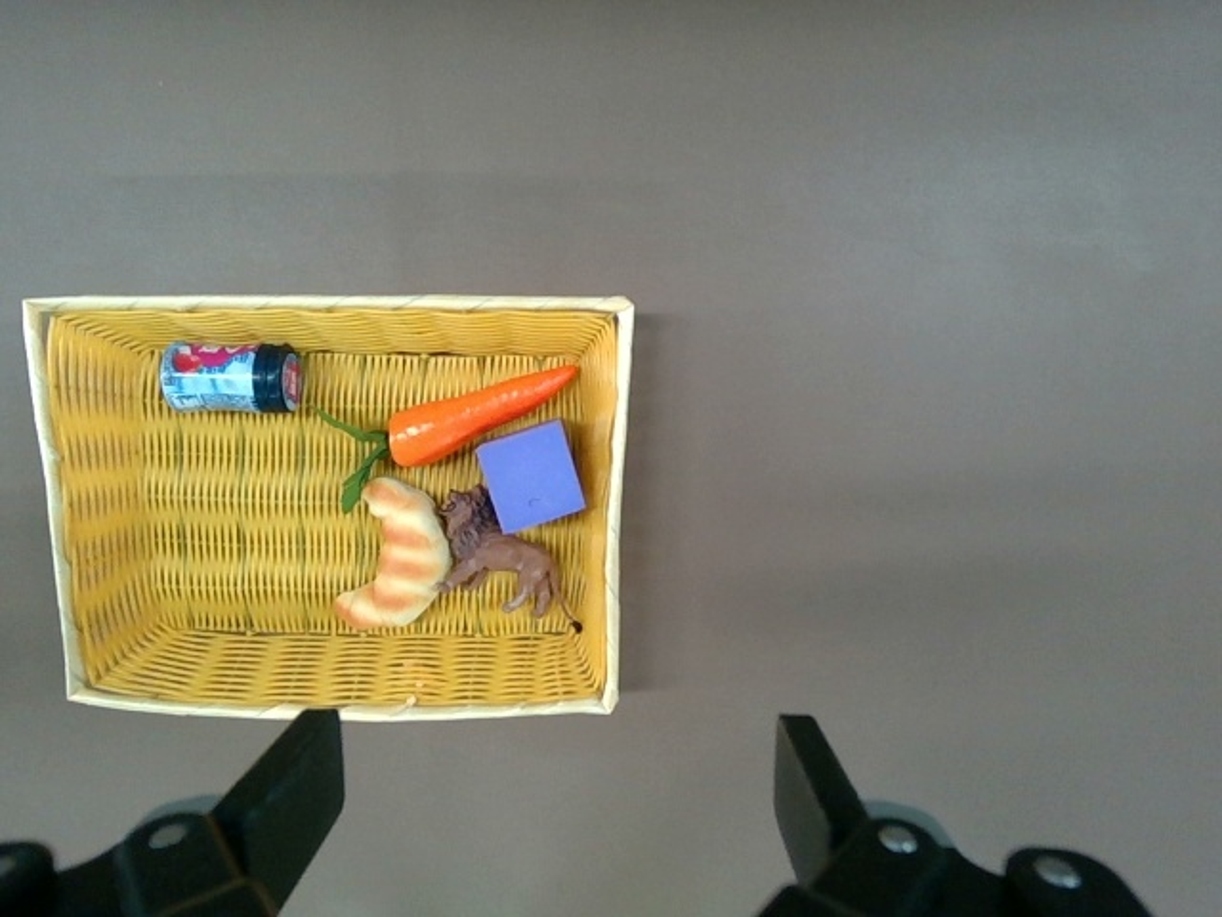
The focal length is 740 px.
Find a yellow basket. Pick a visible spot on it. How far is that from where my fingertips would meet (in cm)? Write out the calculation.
Where the fingertips would meet: at (567, 730), depth ≈ 16.4 cm
Yellow basket: at (205, 545), depth ≈ 55.8 cm
Forward = object depth - fingertip depth = 55.8 - 16.4 = 39.4 cm
Right of the fingertips ≈ -30.1 cm
Down from the fingertips ≈ 0.4 cm
Distance = √(forward² + right² + down²) = √(39.4² + (-30.1)² + 0.4²) = 49.6 cm
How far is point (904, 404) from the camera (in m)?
0.563
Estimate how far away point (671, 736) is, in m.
0.594
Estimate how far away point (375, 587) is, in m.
0.542
